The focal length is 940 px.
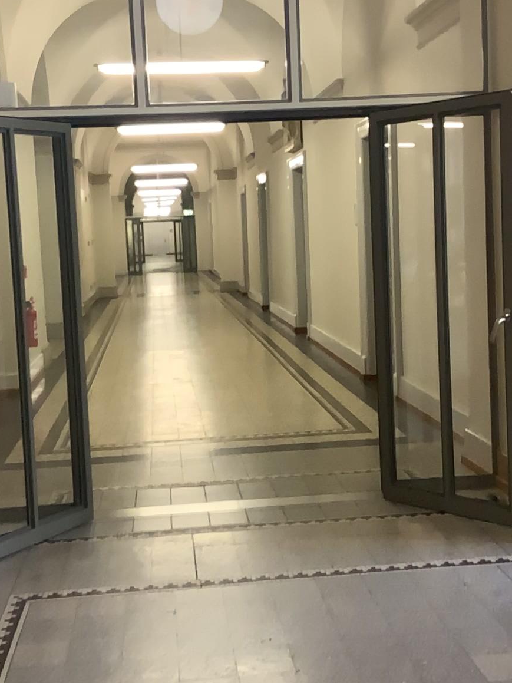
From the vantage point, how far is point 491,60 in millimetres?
4839

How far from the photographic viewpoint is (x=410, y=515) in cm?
481

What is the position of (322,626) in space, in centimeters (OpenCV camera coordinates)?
(25, 107, 360)

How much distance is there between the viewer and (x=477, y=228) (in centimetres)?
463

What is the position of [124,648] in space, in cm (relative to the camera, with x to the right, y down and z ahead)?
(-48, 111, 347)

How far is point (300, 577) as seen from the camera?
4.09 meters

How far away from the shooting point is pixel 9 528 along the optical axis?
185 inches

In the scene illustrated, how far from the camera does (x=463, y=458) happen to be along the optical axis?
4869 millimetres

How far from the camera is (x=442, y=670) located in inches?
126

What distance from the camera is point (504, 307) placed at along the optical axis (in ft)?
14.8

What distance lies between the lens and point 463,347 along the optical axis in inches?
188
